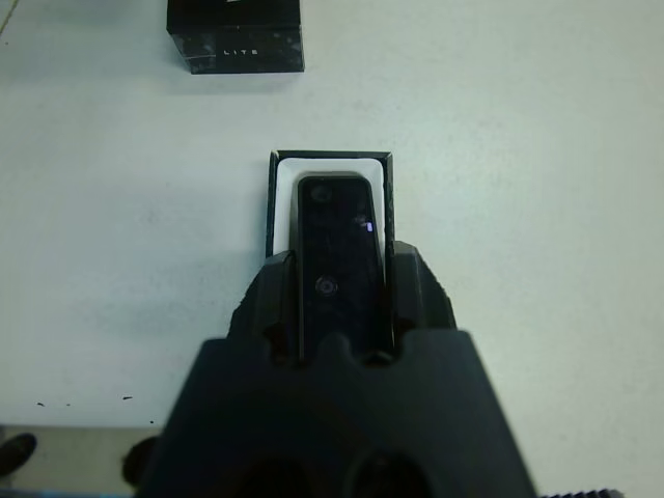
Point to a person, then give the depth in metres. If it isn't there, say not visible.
not visible
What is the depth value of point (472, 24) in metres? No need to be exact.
0.16
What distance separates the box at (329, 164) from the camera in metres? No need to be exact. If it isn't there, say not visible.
0.12
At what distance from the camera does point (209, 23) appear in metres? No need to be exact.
0.13
